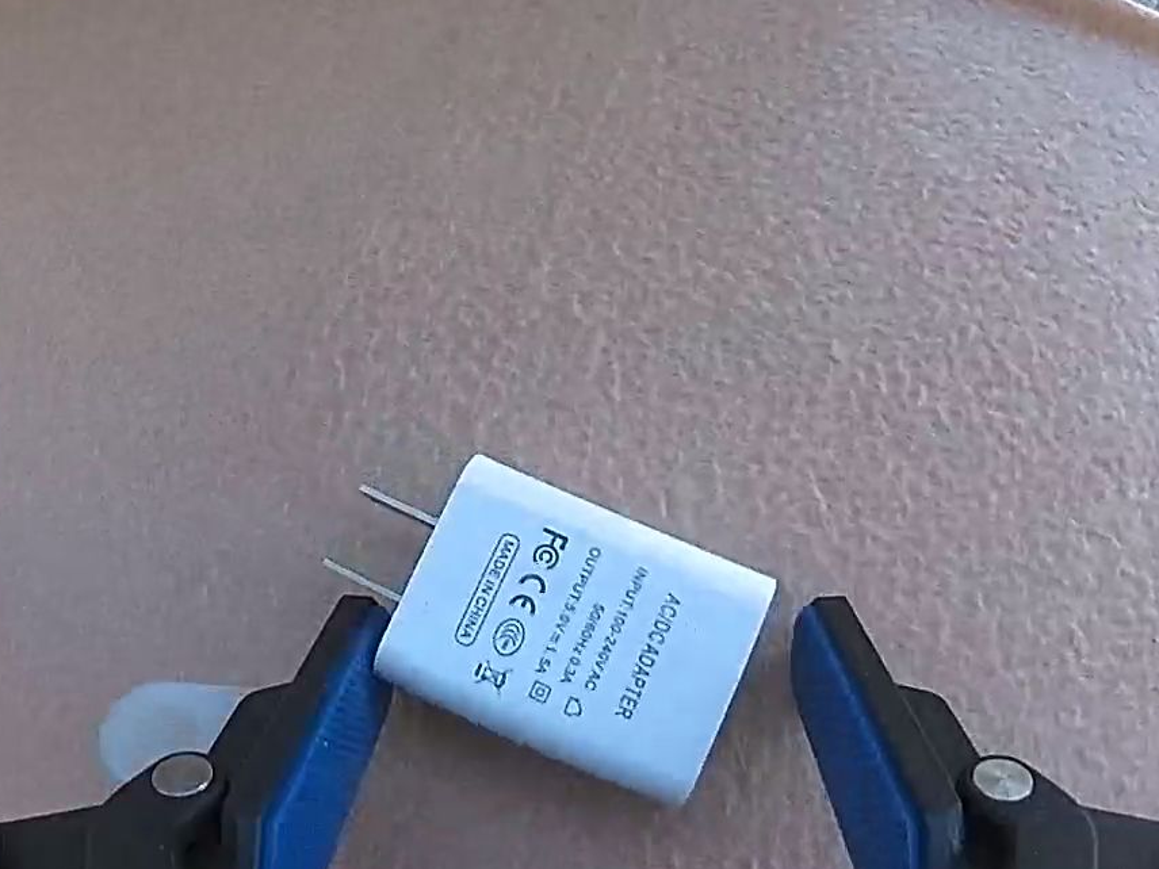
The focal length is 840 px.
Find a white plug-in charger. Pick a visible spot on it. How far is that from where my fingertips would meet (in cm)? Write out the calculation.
Where the fingertips would meet: pixel (597, 630), depth ≈ 12.9 cm
White plug-in charger: pixel (582, 634), depth ≈ 11.1 cm
Ahead = object depth − fingertip depth = 11.1 − 12.9 = -1.8 cm
Right of the fingertips ≈ -0.2 cm
Down from the fingertips ≈ -0.5 cm
Total distance = √(ahead² + right² + down²) = √((-1.8)² + (-0.2)² + (-0.5)²) = 1.9 cm
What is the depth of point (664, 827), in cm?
12.2
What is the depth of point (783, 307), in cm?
15.0
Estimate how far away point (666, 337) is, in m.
0.149
